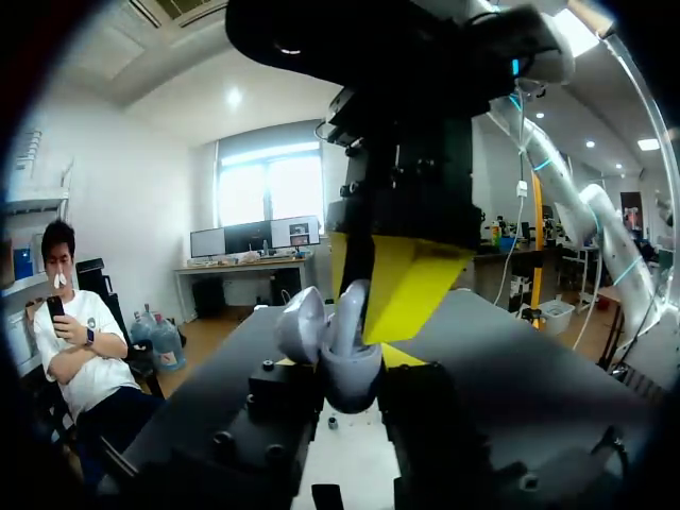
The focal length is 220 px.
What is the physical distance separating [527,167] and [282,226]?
3653 mm

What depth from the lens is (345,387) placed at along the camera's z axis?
7.2cm

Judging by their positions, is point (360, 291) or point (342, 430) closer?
point (360, 291)

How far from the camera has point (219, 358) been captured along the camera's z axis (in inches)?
13.87

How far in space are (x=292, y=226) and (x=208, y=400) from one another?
2390mm

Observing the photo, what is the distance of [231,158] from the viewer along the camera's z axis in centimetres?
273.3

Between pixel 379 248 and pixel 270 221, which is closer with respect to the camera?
pixel 379 248

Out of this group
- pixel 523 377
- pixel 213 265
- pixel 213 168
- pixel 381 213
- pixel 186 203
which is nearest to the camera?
pixel 381 213

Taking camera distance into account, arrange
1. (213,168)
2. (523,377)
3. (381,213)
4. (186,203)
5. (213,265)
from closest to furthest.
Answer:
(381,213) → (523,377) → (213,265) → (186,203) → (213,168)

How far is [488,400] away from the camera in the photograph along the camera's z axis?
201 mm

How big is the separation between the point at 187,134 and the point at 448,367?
11.522 feet

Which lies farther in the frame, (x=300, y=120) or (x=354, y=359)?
(x=300, y=120)

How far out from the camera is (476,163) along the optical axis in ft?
8.477

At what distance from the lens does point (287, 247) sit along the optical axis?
250.6 centimetres

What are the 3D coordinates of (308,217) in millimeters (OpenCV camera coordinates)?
(-474, -490, 2513)

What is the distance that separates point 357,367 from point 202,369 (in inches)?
15.67

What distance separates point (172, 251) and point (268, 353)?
2.721m

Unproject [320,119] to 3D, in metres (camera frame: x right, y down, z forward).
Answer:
(-0.404, -1.922, 2.613)

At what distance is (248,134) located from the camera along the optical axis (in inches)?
103.87

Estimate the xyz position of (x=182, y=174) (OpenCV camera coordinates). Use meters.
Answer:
(-2.292, -1.165, 2.259)

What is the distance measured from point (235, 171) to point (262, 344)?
315.1 cm

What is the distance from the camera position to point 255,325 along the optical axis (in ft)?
1.703

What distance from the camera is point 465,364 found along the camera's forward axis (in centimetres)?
29.1
